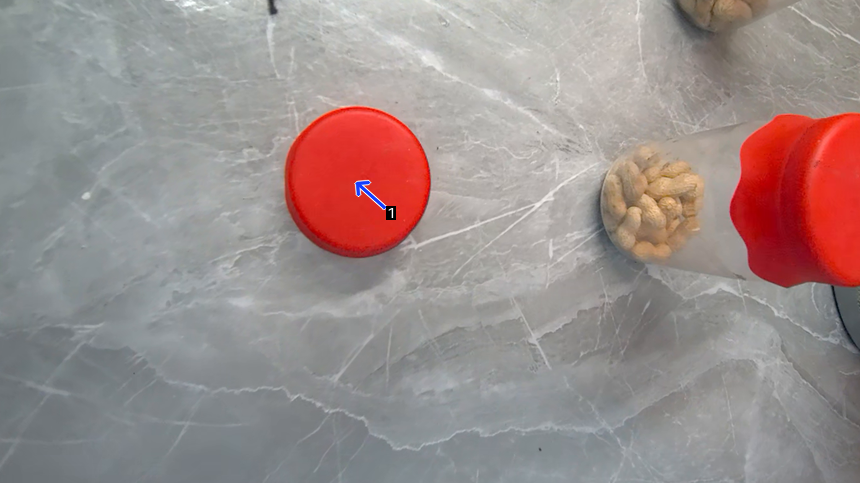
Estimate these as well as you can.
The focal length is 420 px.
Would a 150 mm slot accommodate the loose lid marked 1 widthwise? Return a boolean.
True
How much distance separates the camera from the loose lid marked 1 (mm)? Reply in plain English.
The loose lid marked 1 is at a depth of 194 mm.
